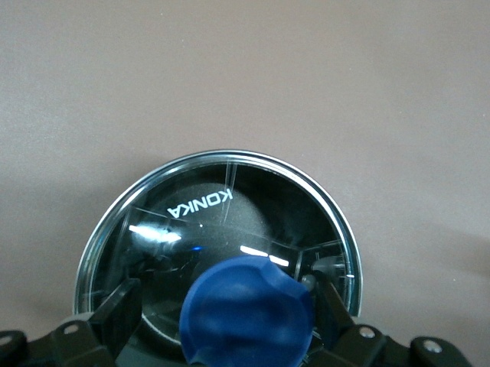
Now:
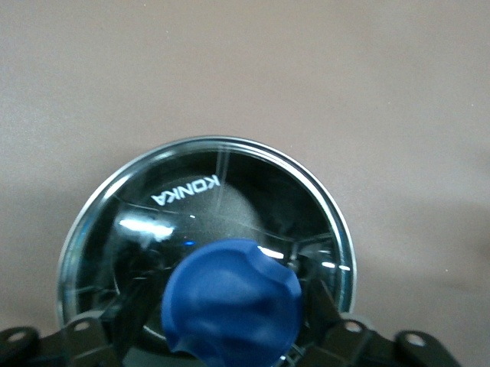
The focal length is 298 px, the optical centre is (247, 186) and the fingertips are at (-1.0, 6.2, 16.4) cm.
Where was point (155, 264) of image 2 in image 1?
[166, 269]
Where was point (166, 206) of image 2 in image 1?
[180, 217]
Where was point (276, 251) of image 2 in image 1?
[282, 259]
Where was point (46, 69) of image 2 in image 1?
[64, 77]
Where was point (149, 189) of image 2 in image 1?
[163, 196]
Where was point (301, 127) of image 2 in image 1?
[312, 136]
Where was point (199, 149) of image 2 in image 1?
[213, 162]
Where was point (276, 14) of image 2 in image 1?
[290, 22]
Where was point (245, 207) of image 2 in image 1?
[258, 217]
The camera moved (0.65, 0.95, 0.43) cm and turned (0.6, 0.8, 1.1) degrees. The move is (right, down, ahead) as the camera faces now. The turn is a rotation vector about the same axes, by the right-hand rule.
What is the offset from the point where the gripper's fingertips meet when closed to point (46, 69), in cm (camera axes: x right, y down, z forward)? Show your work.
Same point in image 1: (64, 77)
Lens distortion: small
Corrected for the turn = (64, 77) rotated by (-0.6, -0.8, -1.1) degrees = (57, 83)
Parallax in y = 83 - 69 = 14 px
Pixels from centre = 83 - 186 = -103 px
Depth = (focal length × move down - pixels from centre × move ahead) / parallax = (298 × 0.95 - (-103) × 0.43) / 14 = (283.1 - (-44.29)) / 14 = 327.39 / 14 = 23.4 cm
Right of the camera ≈ -16.0 cm
Down from the camera ≈ -9.3 cm
From the fingertips = (right, down, depth) - fingertips = (-16.0, -9.3, 23.4) - (-1.0, 6.2, 16.4) = (-15.0, -15.5, 7.0) cm
Is that point where the fingertips would close? no
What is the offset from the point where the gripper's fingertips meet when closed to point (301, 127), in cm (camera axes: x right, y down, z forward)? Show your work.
Same point in image 1: (312, 136)
Lens distortion: small
Corrected for the turn = (312, 136) rotated by (-0.6, -0.8, -1.1) degrees = (307, 138)
Parallax in y = 138 - 127 = 11 px
Pixels from centre = 138 - 186 = -48 px
Depth = (focal length × move down - pixels from centre × move ahead) / parallax = (298 × 0.95 - (-48) × 0.43) / 11 = (283.1 - (-20.64)) / 11 = 303.74 / 11 = 27.6 cm
Right of the camera = (x - centre x) × depth / focal length = (301 - 247) × 27.6 / 298 = 5.0 cm
Down from the camera = (y - centre y) × depth / focal length = (127 - 186) × 27.6 / 298 = -5.5 cm
From the fingertips = (right, down, depth) - fingertips = (5.0, -5.5, 27.6) - (-1.0, 6.2, 16.4) = (6.0, -11.7, 11.2) cm
Is that point where the fingertips would close? no
